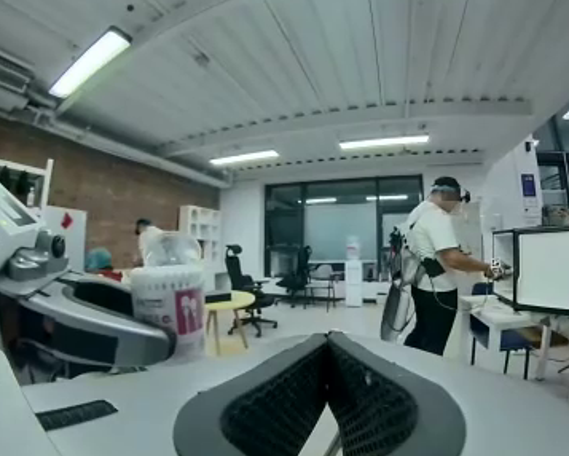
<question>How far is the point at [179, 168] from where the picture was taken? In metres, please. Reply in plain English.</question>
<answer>The distance between the lens and the point at [179, 168] is 4.44 metres.</answer>
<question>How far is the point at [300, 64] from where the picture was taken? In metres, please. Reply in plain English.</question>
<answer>The distance between the lens and the point at [300, 64] is 2.09 metres.</answer>
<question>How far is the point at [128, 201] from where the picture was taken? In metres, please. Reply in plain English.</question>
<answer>The distance between the lens and the point at [128, 201] is 3.85 metres.</answer>
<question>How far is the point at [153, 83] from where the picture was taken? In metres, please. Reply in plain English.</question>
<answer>The distance between the lens and the point at [153, 83] is 2.40 metres.</answer>
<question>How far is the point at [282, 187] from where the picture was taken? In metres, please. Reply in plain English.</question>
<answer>The distance between the lens and the point at [282, 187] is 5.28 metres.</answer>
